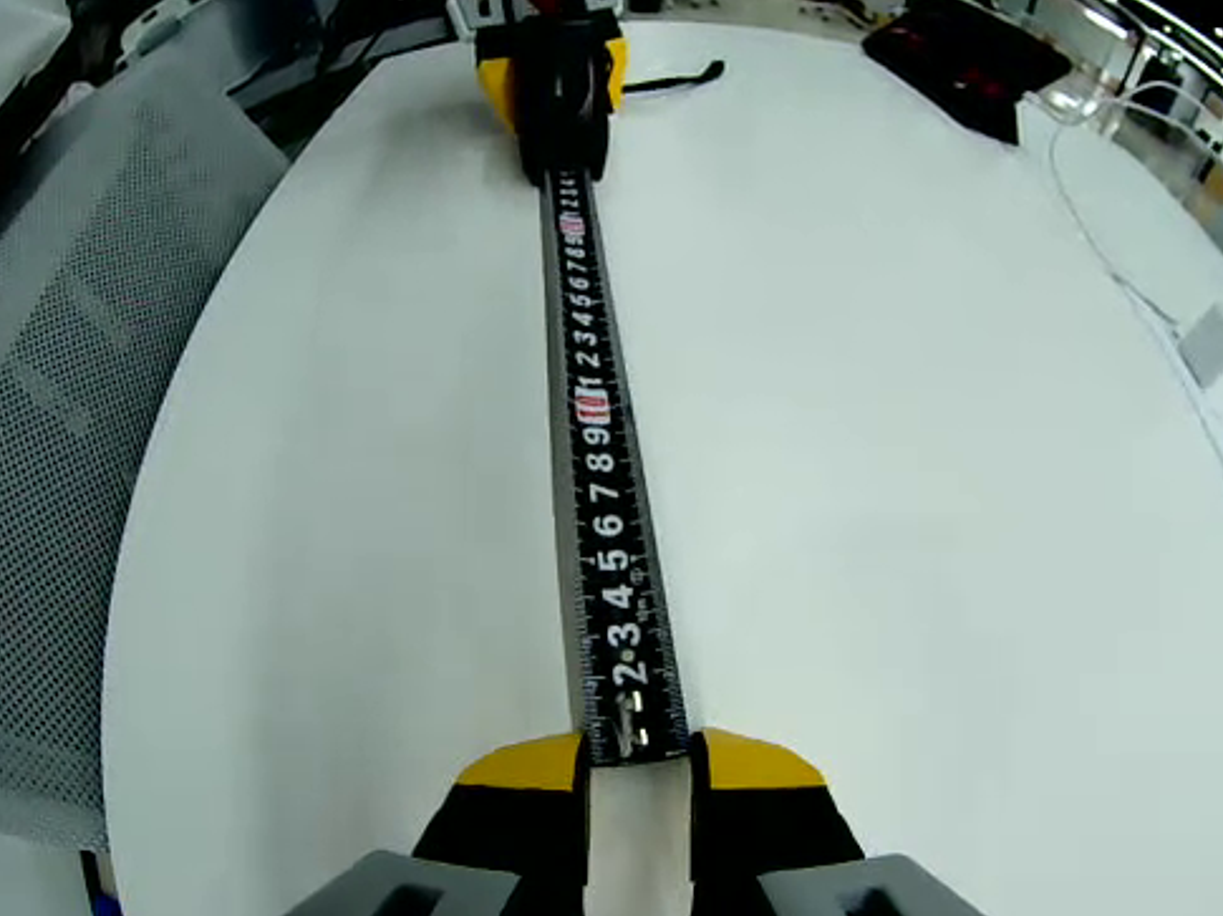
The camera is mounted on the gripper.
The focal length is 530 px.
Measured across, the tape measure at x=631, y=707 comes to 1.0 in.
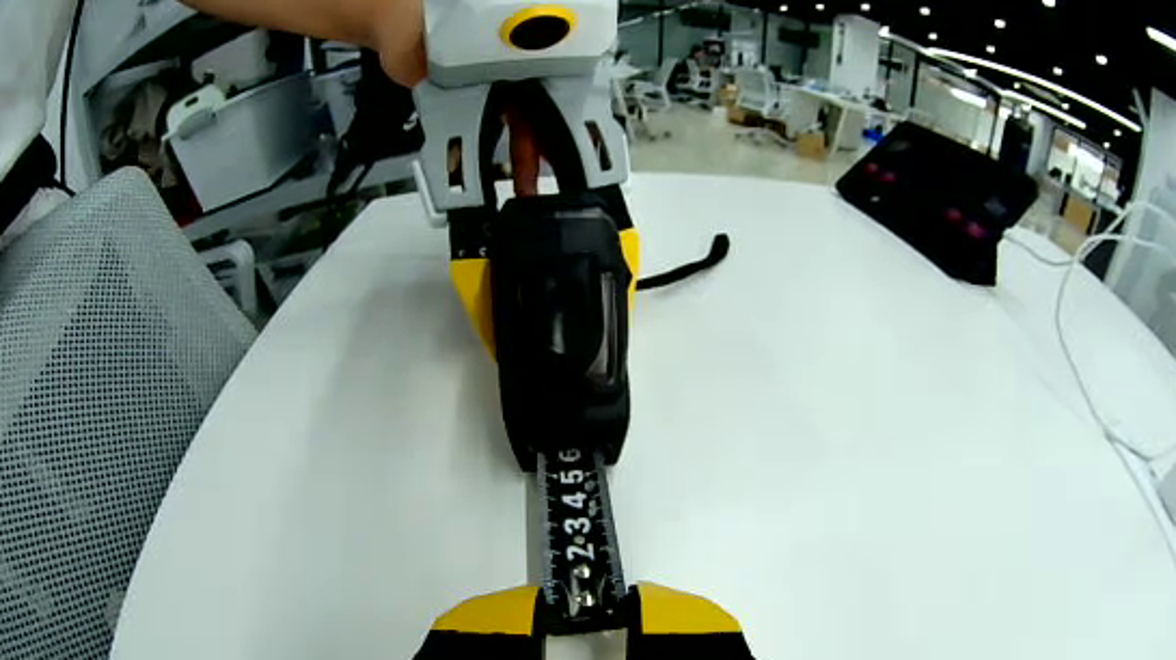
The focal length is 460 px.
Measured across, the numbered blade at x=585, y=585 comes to 0.8 in.
